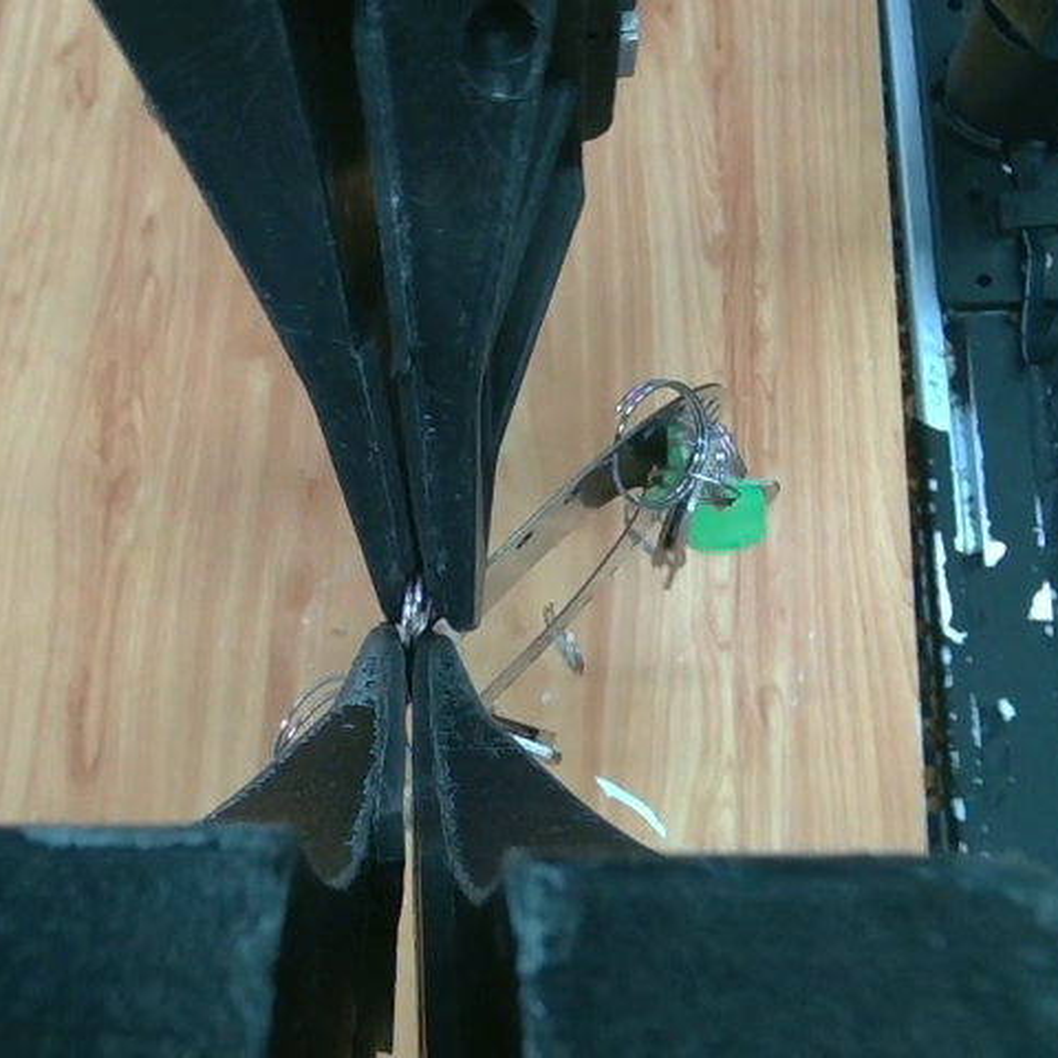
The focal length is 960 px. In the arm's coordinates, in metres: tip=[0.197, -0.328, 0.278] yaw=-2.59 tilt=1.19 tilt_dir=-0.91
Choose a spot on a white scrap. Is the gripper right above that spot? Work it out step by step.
White scrap: pixel (620, 794)
Where the gripper would land: (578, 758)
Offset right in the picture ≈ 0.017 m
Offset up in the picture ≈ -0.015 m
Picture right, in the arm's axes = (cos(yaw), sin(yaw)) = (cos(-2.59), sin(-2.59)) = (-0.852, -0.524)
Picture up, in the arm's axes = (-sin(yaw), cos(yaw)) = (0.524, -0.852)
Move = offset right × picture right + offset up × picture up = 0.017 × (-0.852, -0.524) + (-0.015) × (0.524, -0.852) = (-0.022, 0.004) m
Target = tip + move = (0.197, -0.328) + (-0.022, 0.004) = (0.175, -0.324) m
Distance to move = √((-0.022)² + 0.004²) = 0.022 m
Lined up (within 0.02 m)? 0.022 ≥ 0.02, so no
